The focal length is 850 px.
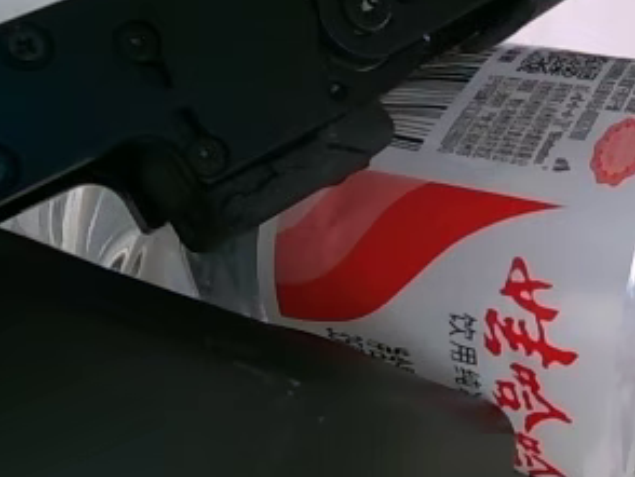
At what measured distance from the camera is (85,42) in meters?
0.076

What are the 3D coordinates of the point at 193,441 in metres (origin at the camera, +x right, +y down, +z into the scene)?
(-0.009, 0.015, 0.064)

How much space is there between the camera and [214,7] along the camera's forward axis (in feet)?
0.262

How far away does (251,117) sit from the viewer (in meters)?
0.081

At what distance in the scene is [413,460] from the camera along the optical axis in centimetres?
7.9

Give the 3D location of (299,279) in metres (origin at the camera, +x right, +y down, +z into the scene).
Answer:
(-0.002, 0.005, 0.103)

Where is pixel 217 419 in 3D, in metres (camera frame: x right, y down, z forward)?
(-0.007, 0.013, 0.065)

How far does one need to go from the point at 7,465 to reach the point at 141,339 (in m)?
0.011

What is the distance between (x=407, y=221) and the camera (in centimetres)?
9.4

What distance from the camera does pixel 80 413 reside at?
0.059 metres

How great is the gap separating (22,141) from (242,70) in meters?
0.020

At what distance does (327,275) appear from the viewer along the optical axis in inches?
3.95

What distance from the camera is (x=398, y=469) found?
0.254ft

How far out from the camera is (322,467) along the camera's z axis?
0.234 feet

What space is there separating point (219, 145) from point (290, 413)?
0.026 meters
